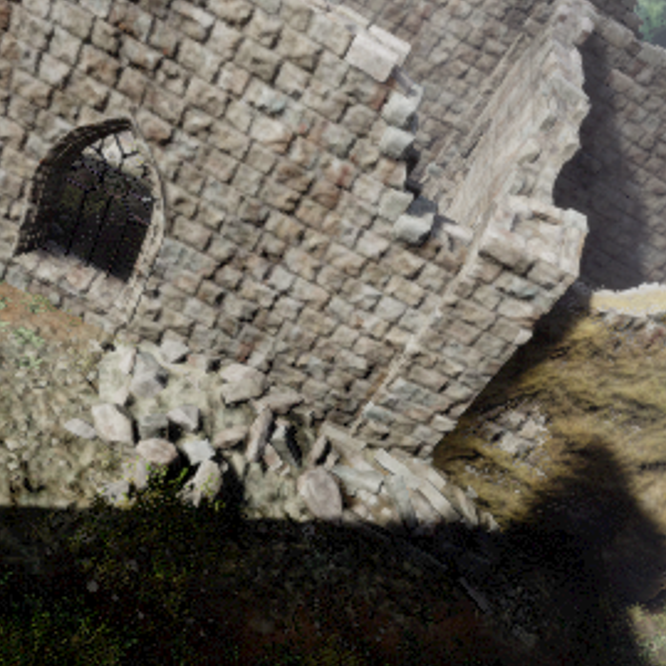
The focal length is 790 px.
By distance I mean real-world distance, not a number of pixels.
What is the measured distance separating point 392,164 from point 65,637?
699cm

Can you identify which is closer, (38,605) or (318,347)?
(38,605)

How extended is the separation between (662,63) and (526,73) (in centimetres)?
399

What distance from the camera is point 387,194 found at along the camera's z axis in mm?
10824

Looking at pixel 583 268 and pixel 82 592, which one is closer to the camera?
pixel 82 592

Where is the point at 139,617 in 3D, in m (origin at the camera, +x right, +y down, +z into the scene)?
(-2.30, 3.40, 9.86)

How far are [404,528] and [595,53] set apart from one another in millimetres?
12223

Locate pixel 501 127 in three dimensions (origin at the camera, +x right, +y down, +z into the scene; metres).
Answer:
(3.49, -4.26, 15.93)

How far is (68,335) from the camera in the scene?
12.9 meters

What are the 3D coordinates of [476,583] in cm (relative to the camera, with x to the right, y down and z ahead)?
(232, 394, 1276)

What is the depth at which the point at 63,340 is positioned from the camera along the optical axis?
504 inches

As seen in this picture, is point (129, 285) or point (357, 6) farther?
point (357, 6)

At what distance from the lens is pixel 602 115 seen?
747 inches

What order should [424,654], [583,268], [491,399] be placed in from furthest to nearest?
[583,268], [491,399], [424,654]

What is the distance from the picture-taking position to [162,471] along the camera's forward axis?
11123 millimetres

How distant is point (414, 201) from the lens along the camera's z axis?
1128cm

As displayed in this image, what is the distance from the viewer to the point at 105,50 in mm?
10579

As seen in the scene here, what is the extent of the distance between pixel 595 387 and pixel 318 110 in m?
5.80

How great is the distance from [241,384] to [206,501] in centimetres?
201

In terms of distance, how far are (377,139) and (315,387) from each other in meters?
4.47

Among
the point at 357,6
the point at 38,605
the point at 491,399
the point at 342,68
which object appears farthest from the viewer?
the point at 357,6

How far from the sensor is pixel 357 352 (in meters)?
12.5

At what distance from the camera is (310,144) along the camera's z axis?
35.0 ft
